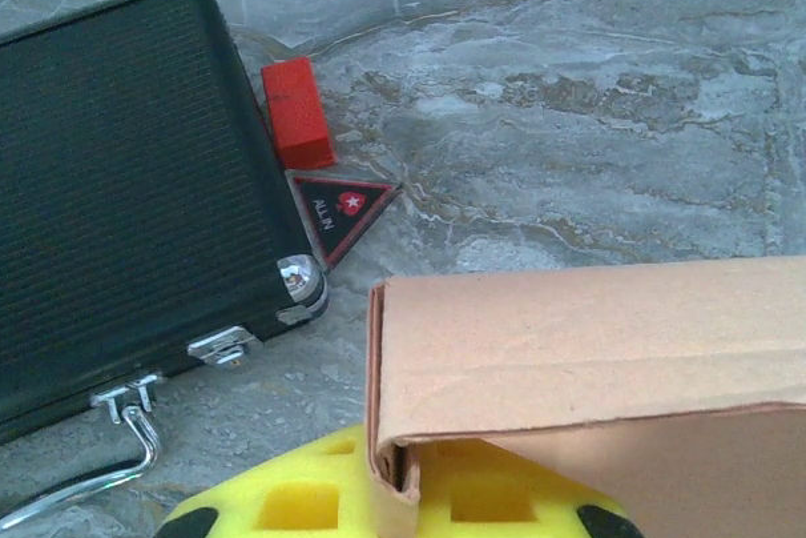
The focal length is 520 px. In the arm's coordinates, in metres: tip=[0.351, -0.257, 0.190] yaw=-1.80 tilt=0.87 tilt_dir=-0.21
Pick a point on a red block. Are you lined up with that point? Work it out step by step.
Red block: pixel (298, 124)
Going straight down, the gripper lands at: (394, 454)
Offset right in the picture ≈ -0.057 m
Offset up in the picture ≈ 0.182 m
Picture right, in the arm's axes = (cos(yaw), sin(yaw)) = (cos(-1.80), sin(-1.80)) = (-0.227, -0.974)
Picture up, in the arm's axes = (-sin(yaw), cos(yaw)) = (0.974, -0.227)
Move = offset right × picture right + offset up × picture up = -0.057 × (-0.227, -0.974) + 0.182 × (0.974, -0.227) = (0.190, 0.014) m
Target = tip + move = (0.351, -0.257) + (0.190, 0.014) = (0.541, -0.243) m
Distance to move = √(0.190² + 0.014²) = 0.191 m
Lined up (within 0.02 m)? 0.191 ≥ 0.02, so no
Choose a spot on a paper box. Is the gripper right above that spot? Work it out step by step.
Paper box: pixel (651, 382)
Going straight down, the gripper lands at: (394, 454)
Offset right in the picture ≈ 0.033 m
Offset up in the picture ≈ 0.007 m
Picture right, in the arm's axes = (cos(yaw), sin(yaw)) = (cos(-1.80), sin(-1.80)) = (-0.227, -0.974)
Picture up, in the arm's axes = (-sin(yaw), cos(yaw)) = (0.974, -0.227)
Move = offset right × picture right + offset up × picture up = 0.033 × (-0.227, -0.974) + 0.007 × (0.974, -0.227) = (-0.001, -0.034) m
Target = tip + move = (0.351, -0.257) + (-0.001, -0.034) = (0.350, -0.291) m
Distance to move = √((-0.001)² + (-0.034)²) = 0.034 m
Lined up (within 0.02 m)? 0.034 ≥ 0.02, so no
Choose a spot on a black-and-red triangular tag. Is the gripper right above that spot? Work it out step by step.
Black-and-red triangular tag: pixel (341, 207)
Going straight down, the gripper lands at: (394, 454)
Offset right in the picture ≈ -0.034 m
Offset up in the picture ≈ 0.141 m
Picture right, in the arm's axes = (cos(yaw), sin(yaw)) = (cos(-1.80), sin(-1.80)) = (-0.227, -0.974)
Picture up, in the arm's axes = (-sin(yaw), cos(yaw)) = (0.974, -0.227)
Move = offset right × picture right + offset up × picture up = -0.034 × (-0.227, -0.974) + 0.141 × (0.974, -0.227) = (0.145, 0.001) m
Target = tip + move = (0.351, -0.257) + (0.145, 0.001) = (0.496, -0.256) m
Distance to move = √(0.145² + 0.001²) = 0.145 m
Lined up (within 0.02 m)? 0.145 ≥ 0.02, so no
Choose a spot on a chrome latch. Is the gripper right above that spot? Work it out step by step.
Chrome latch: pixel (222, 349)
Going straight down, the gripper lands at: (394, 454)
Offset right in the picture ≈ -0.082 m
Offset up in the picture ≈ 0.054 m
Picture right, in the arm's axes = (cos(yaw), sin(yaw)) = (cos(-1.80), sin(-1.80)) = (-0.227, -0.974)
Picture up, in the arm's axes = (-sin(yaw), cos(yaw)) = (0.974, -0.227)
Move = offset right × picture right + offset up × picture up = -0.082 × (-0.227, -0.974) + 0.054 × (0.974, -0.227) = (0.071, 0.068) m
Target = tip + move = (0.351, -0.257) + (0.071, 0.068) = (0.422, -0.189) m
Distance to move = √(0.071² + 0.068²) = 0.098 m
Lined up (within 0.02 m)? 0.098 ≥ 0.02, so no
